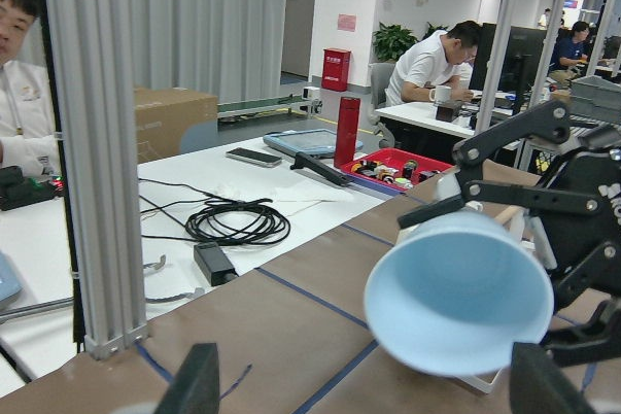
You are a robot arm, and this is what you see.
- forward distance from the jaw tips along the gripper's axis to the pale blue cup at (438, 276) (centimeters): 14
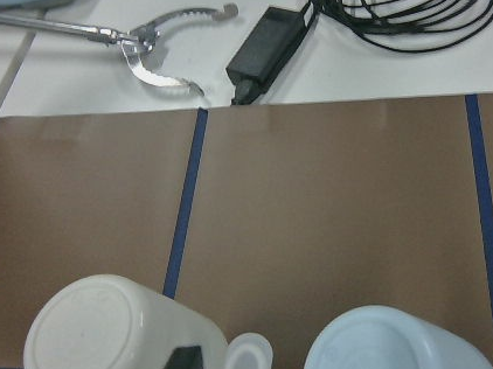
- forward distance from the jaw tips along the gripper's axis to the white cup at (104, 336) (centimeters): 6
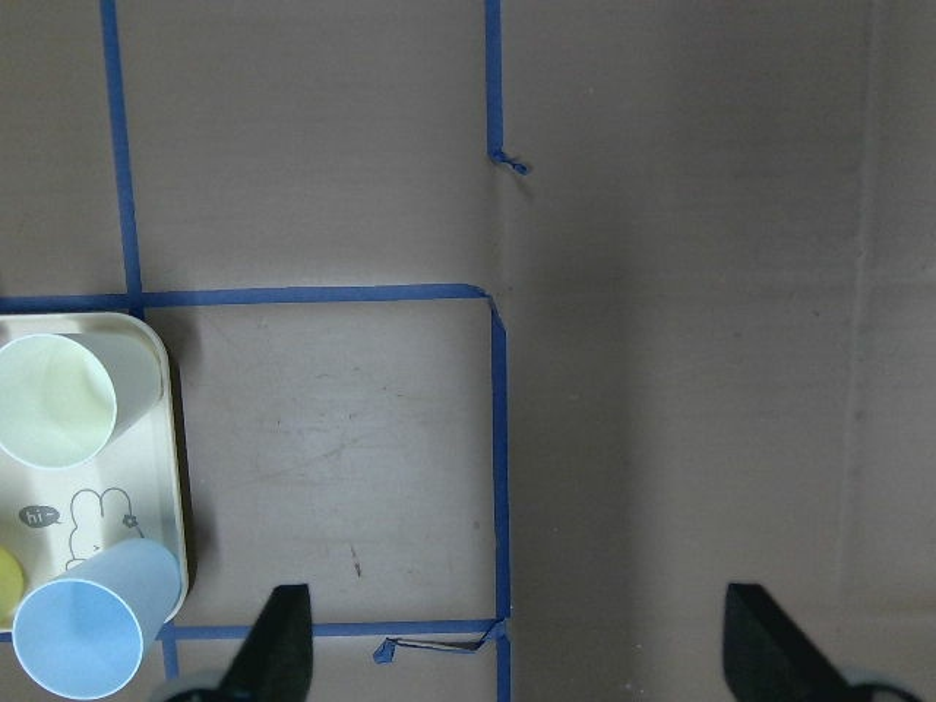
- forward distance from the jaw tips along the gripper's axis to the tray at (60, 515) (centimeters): 30
